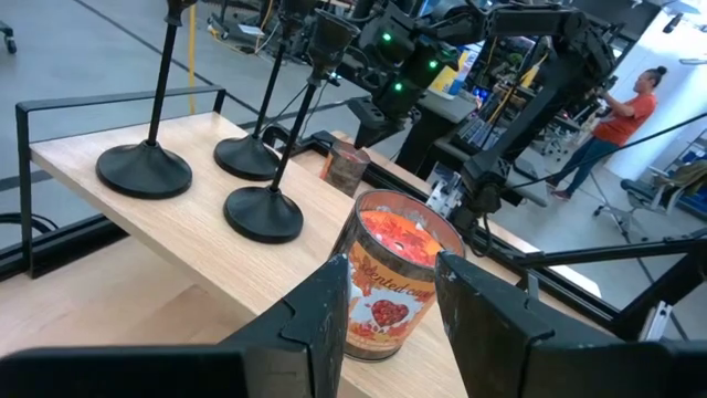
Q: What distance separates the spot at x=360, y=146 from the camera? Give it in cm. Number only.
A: 62.5
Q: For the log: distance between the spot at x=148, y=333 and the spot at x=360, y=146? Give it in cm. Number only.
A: 41.6
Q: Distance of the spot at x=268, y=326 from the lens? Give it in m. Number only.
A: 0.063
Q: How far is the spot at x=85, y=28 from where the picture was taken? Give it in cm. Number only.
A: 292.3
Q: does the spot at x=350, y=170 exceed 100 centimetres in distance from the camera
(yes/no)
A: No.
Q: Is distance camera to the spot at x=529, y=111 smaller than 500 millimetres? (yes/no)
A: No.
